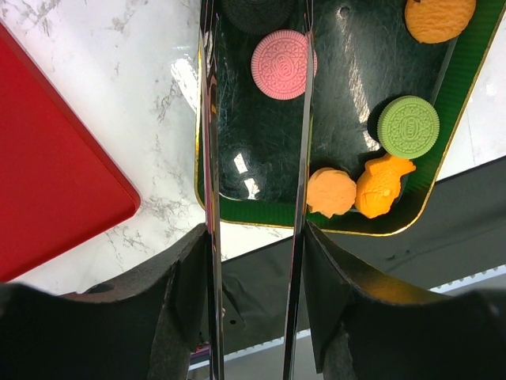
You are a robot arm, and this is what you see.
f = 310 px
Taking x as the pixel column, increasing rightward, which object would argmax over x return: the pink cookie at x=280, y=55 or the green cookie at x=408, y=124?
The green cookie.
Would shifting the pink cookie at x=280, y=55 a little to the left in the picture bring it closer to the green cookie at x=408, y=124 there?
No.
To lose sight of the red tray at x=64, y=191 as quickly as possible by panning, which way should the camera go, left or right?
Right.
